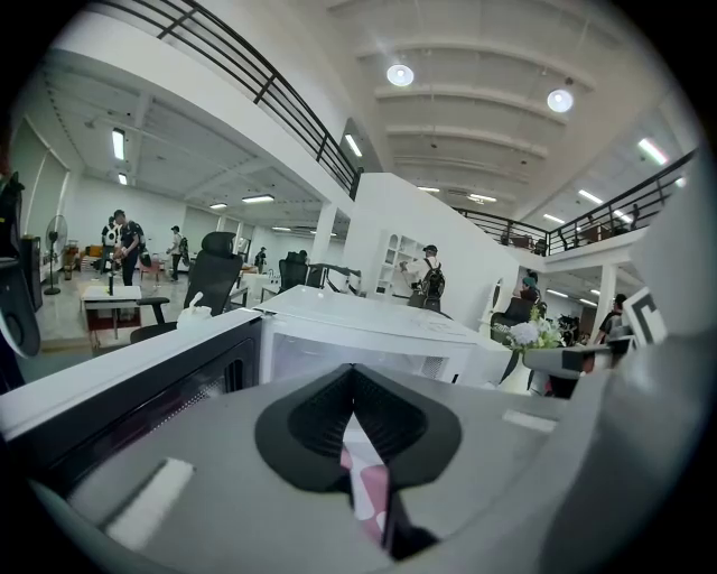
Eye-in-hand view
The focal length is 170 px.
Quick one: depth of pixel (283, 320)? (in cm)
20.6 centimeters
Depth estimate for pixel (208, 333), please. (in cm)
11.0 centimeters
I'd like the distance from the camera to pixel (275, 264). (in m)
4.865 meters
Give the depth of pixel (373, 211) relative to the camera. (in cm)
320.1 centimeters
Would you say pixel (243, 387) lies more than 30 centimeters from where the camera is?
no
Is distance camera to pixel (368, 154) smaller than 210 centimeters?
no
